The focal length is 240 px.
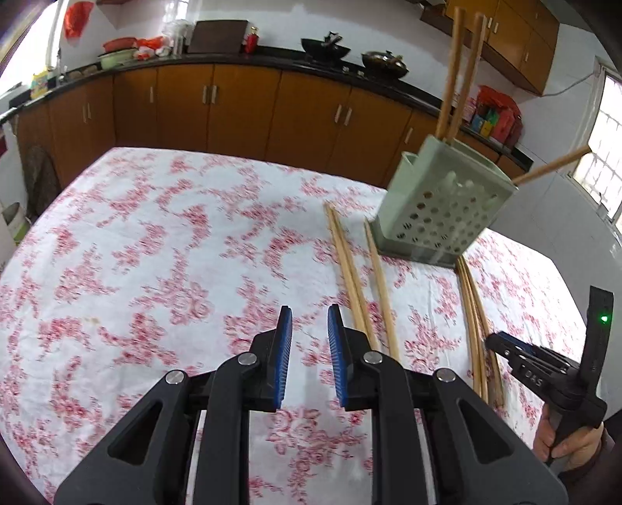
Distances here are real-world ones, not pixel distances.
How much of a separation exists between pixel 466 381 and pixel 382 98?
133.2 cm

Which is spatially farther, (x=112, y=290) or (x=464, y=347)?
(x=464, y=347)

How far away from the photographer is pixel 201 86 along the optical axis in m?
0.983

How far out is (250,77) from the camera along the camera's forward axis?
97.9 centimetres

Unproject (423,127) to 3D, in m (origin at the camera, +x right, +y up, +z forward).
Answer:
(0.663, 0.735, 1.157)

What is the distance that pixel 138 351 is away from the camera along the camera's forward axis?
0.412ft

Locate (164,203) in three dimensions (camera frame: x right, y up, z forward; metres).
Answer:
(-0.165, 0.056, 0.232)

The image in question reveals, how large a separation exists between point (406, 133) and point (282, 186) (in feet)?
4.071

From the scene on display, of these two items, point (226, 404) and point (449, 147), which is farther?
point (449, 147)

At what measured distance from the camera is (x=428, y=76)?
4.310 ft

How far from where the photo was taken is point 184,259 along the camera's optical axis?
19.1 cm

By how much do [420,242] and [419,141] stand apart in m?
1.291

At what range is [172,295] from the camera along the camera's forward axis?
0.543 feet

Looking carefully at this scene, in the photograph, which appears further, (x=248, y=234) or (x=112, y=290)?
(x=248, y=234)

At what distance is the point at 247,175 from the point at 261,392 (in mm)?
286

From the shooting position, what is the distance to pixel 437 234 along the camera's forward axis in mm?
239

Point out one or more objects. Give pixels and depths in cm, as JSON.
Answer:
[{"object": "pale green perforated utensil holder", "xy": [443, 206], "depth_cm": 21.0}, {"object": "table", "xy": [117, 253], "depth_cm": 17.1}]

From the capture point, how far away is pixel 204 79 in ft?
3.134
